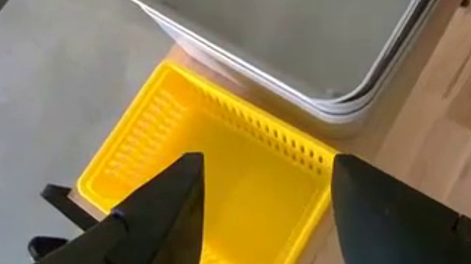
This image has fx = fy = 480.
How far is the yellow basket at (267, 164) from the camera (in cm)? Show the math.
Physical size ≈ 15.6 cm
Opposite edges: (123, 118), (305, 244)
Apparent size = √((305 − 123)² + (244 − 118)²) = 221 px
Distance from the camera = focal length × physical size / apparent size = 480 × 15.6 / 221 = 33.9 cm
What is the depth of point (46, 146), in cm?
155.7
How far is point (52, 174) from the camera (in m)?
1.514
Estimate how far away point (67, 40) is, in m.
1.696
